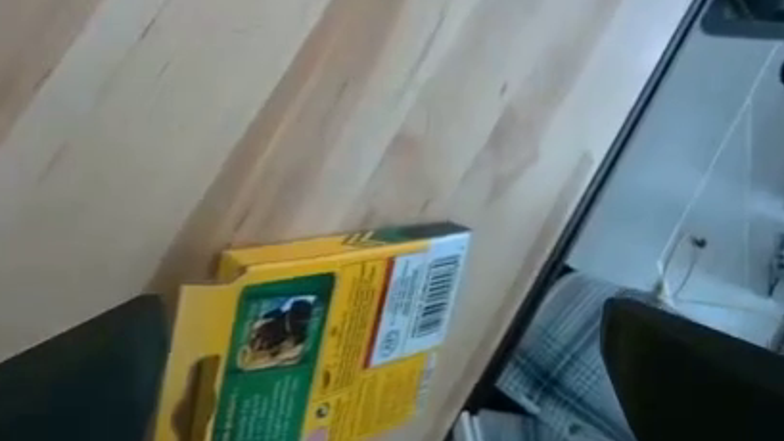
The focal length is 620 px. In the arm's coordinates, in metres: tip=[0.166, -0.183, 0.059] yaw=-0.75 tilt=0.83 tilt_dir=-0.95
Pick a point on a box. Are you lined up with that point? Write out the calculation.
Box: at (309, 338)
Where the gripper would land if lowered straight down: (191, 214)
Offset right in the picture ≈ 0.023 m
Offset up in the picture ≈ -0.043 m
Picture right, in the arm's axes = (cos(yaw), sin(yaw)) = (cos(-0.75), sin(-0.75)) = (0.732, -0.682)
Picture up, in the arm's axes = (-sin(yaw), cos(yaw)) = (0.682, 0.732)
Move = offset right · picture right + offset up · picture up = 0.023 · (0.732, -0.682) + (-0.043) · (0.682, 0.732) = (-0.012, -0.047) m
New position = tip + move = (0.166, -0.183) + (-0.012, -0.047) = (0.154, -0.230) m
Distance to move = √((-0.012)² + (-0.047)²) = 0.049 m
Lined up (within 0.02 m)? 0.049 ≥ 0.02, so no
